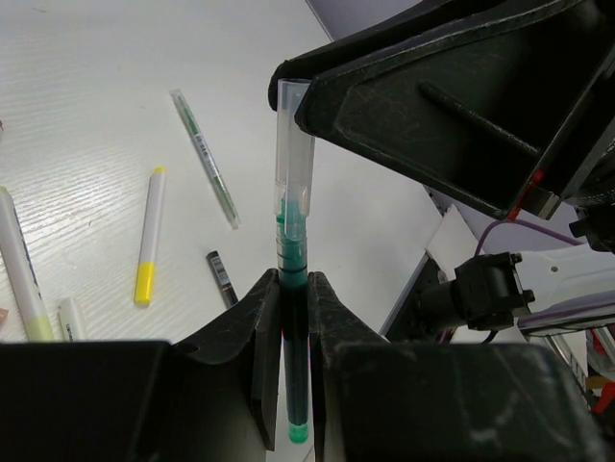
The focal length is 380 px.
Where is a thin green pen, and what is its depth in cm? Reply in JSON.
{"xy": [204, 159], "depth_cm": 37.5}
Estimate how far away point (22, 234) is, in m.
0.253
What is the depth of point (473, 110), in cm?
11.1
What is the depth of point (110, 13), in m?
0.367
